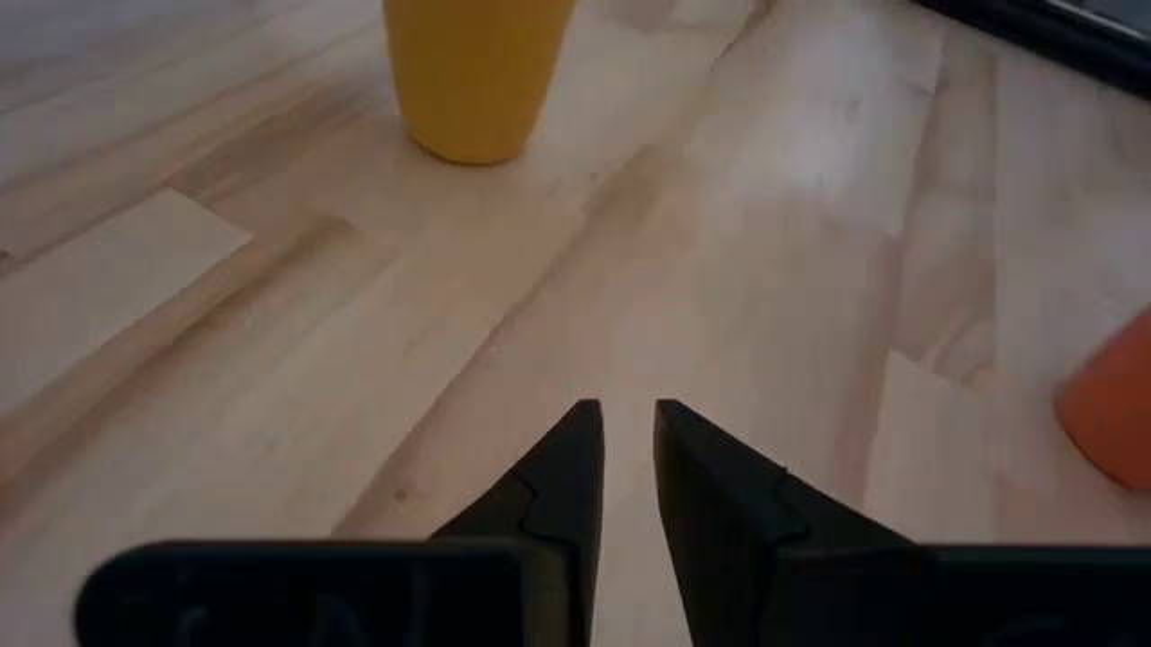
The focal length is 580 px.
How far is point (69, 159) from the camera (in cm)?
21.7
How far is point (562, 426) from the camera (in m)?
0.092
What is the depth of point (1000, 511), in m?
0.210
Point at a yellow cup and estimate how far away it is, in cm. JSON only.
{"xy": [473, 47], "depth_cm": 21.1}
